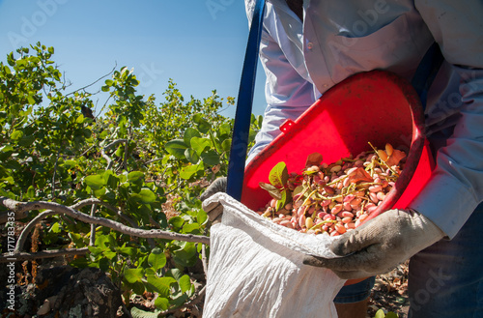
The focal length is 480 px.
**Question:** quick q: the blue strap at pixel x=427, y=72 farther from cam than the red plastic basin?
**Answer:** No.

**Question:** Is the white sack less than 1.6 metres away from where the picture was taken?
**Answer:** Yes.

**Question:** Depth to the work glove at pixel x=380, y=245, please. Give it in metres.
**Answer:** Around 0.725 metres.

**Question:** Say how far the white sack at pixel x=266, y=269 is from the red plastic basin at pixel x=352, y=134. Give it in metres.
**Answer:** Around 0.445 metres.

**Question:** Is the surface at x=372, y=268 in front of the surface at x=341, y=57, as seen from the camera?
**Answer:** Yes.

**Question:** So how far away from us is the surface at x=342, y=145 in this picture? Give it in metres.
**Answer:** Around 1.131 metres.

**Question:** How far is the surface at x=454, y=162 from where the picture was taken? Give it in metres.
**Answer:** Around 0.770 metres.

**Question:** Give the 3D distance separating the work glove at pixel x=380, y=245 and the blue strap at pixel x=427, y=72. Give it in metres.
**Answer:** Around 0.345 metres.

